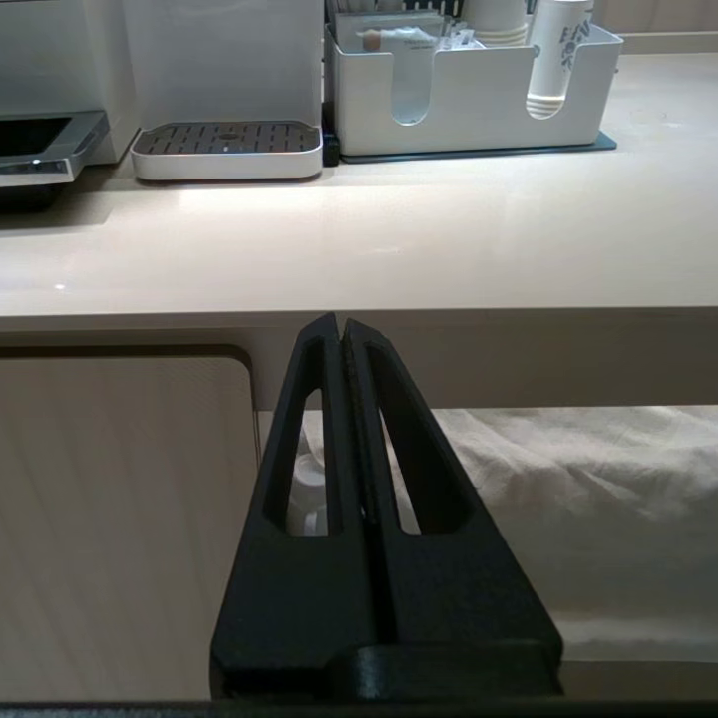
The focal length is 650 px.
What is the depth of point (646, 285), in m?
0.475
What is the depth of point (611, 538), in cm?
77.3
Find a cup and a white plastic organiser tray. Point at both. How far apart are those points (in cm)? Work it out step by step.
Cup: at (560, 41), depth ≈ 62.6 cm
White plastic organiser tray: at (477, 118), depth ≈ 65.6 cm
Offset in the image plane ≈ 9.7 cm
Depth offset = 65.6 - 62.6 = 3.0 cm
Distance = √(offset in the image plane² + depth offset²) = √(9.7² + 3.0²) = 10.2 cm
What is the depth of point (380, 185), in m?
0.625
